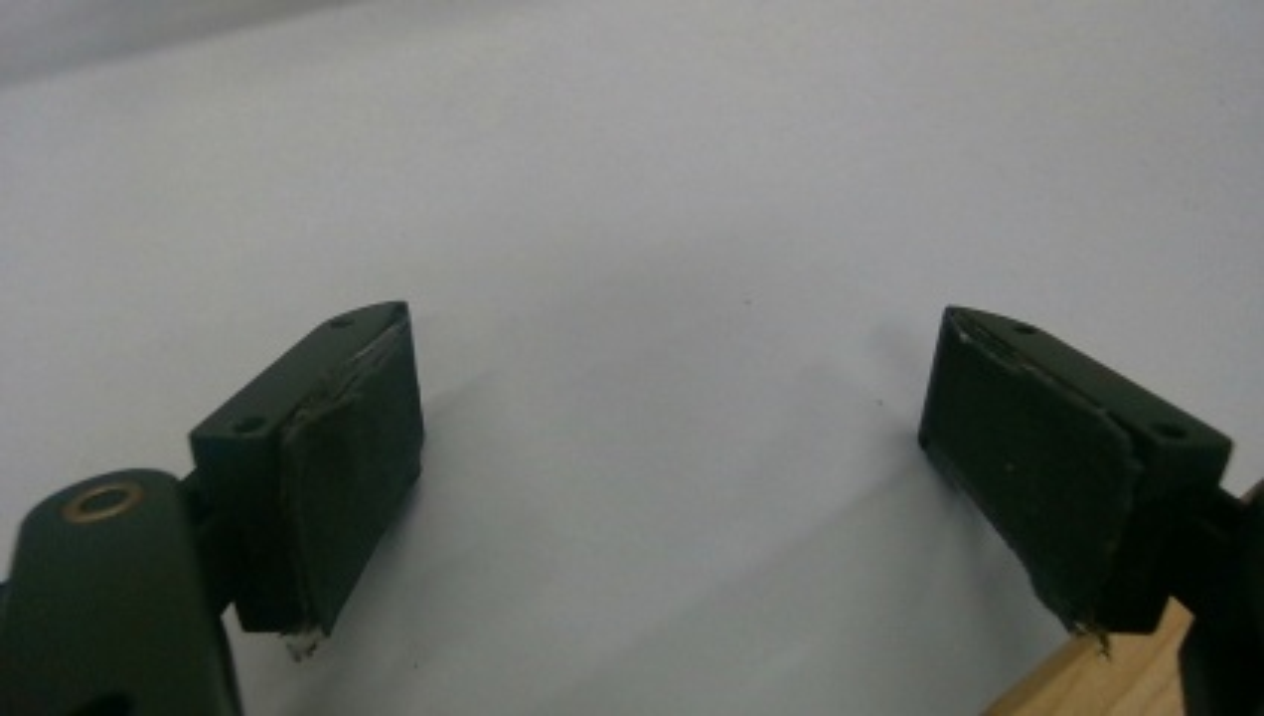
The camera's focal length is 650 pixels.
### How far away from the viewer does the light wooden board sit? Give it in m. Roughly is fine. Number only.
0.09

